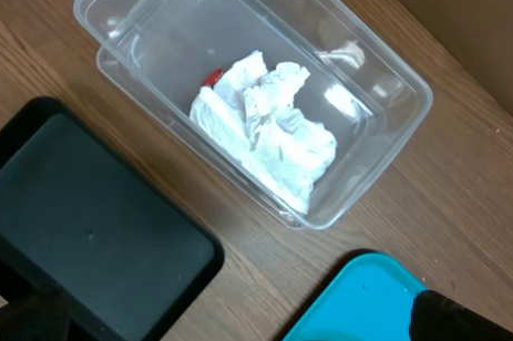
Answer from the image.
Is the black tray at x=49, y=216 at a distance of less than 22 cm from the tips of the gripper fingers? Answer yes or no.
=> no
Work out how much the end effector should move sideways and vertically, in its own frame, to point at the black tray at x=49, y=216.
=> 21.8 cm left, 14.5 cm down
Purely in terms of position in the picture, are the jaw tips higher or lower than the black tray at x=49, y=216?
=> lower
